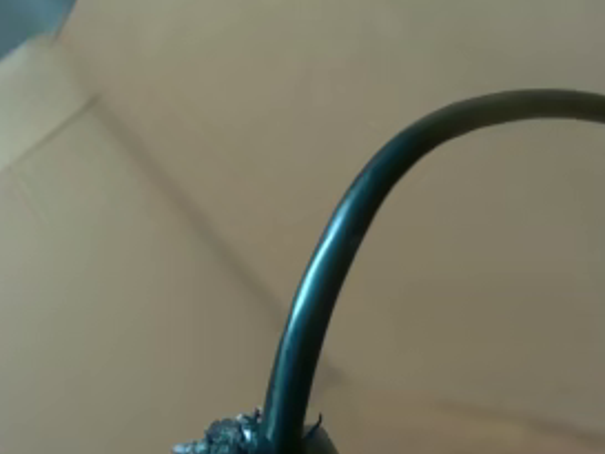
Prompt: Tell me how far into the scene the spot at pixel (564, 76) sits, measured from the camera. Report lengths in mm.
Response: 487 millimeters

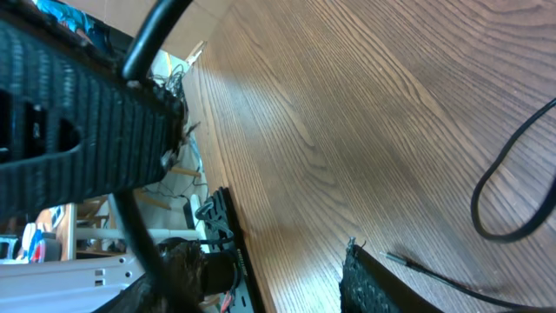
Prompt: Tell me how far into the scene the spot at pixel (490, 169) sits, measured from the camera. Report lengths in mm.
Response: 274 millimeters

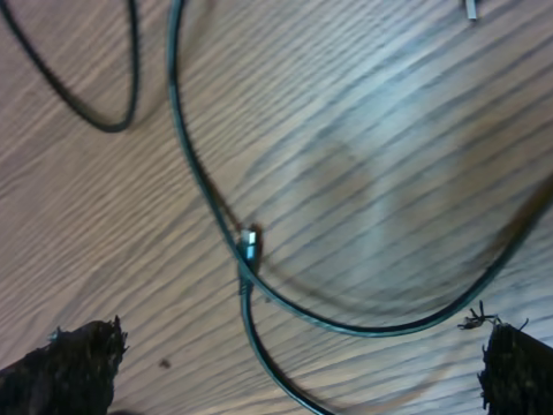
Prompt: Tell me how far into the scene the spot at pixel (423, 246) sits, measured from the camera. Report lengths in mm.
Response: 174 millimeters

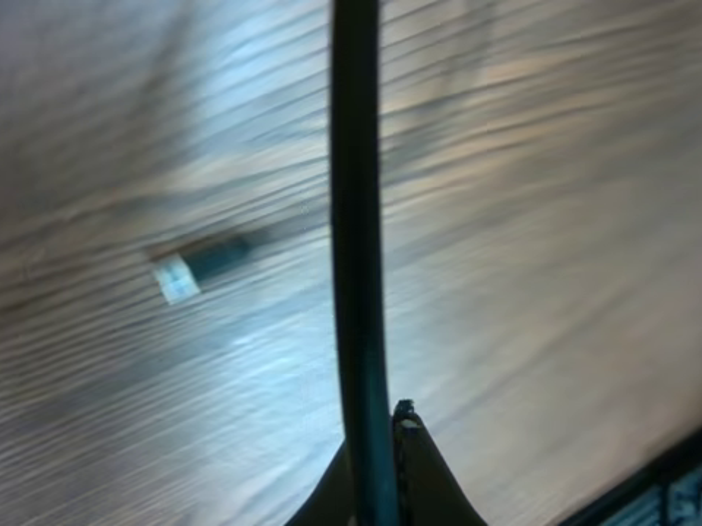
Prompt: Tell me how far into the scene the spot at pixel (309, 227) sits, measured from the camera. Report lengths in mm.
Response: 220 millimeters

